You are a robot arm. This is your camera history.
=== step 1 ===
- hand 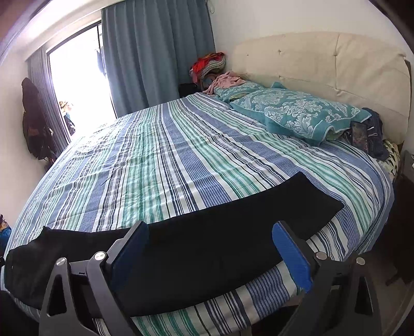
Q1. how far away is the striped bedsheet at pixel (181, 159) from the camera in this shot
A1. It's roughly 51.3 cm from the lens.

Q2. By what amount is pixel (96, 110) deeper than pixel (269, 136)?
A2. Around 182.4 cm, I think.

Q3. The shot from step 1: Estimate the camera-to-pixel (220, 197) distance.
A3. Close to 33.4 cm.

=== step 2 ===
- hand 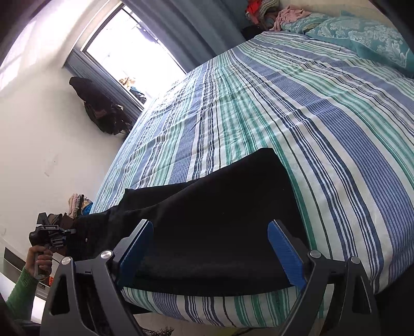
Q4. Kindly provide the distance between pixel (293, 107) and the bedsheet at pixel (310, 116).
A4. The distance is about 6.1 cm.

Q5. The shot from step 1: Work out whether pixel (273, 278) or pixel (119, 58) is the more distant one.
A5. That's pixel (119, 58).

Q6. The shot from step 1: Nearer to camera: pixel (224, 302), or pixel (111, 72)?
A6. The closer one is pixel (224, 302).

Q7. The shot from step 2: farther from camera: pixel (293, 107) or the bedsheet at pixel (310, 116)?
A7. Pixel (293, 107) sits farther back.

